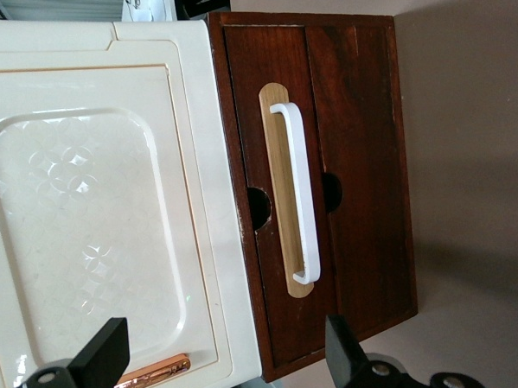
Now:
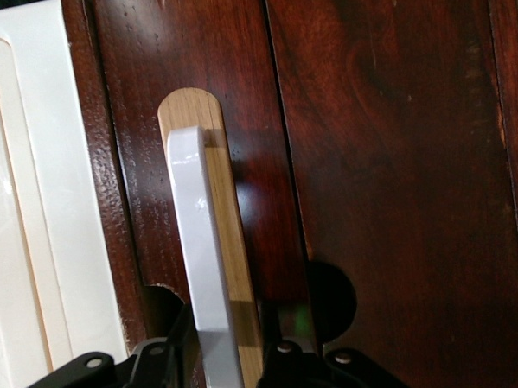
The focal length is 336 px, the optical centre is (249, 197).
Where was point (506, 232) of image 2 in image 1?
[395, 159]
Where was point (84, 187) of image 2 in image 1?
[215, 132]
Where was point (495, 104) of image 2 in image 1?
[391, 104]
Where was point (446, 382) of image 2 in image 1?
[375, 227]
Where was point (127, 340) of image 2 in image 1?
[240, 217]
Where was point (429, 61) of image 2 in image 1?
[369, 83]
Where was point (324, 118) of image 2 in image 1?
[331, 104]
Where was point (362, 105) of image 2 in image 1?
[345, 100]
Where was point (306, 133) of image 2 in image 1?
[324, 110]
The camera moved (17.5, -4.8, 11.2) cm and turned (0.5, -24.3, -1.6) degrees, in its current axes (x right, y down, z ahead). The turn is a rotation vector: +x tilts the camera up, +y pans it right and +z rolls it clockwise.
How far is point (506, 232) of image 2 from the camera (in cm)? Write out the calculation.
In image 1: (395, 159)
Lens distortion: small
Without the rotation = (395, 159) rotated by (-0.5, 24.3, 1.6) degrees = (621, 157)
Shift in x = 621 − 506 = 115 px
Pixels from centre = 621 − 249 = 372 px
Depth = (focal length × move right − pixels from centre × move ahead) / shift = (336 × 17.5 − 372 × 11.2) / 115 = (5880 − 4166.4) / 115 = 1713.6 / 115 = 14.9 cm
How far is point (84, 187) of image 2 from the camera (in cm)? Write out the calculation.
In image 1: (215, 132)
Lens distortion: small
Without the rotation = (215, 132) rotated by (-0.5, 24.3, 1.6) degrees = (363, 133)
Shift in x = 363 − 84 = 279 px
Pixels from centre = 363 − 249 = 114 px
Depth = (focal length × move right − pixels from centre × move ahead) / shift = (336 × 17.5 − 114 × 11.2) / 279 = (5880 − 1276.8) / 279 = 4603.2 / 279 = 16.5 cm
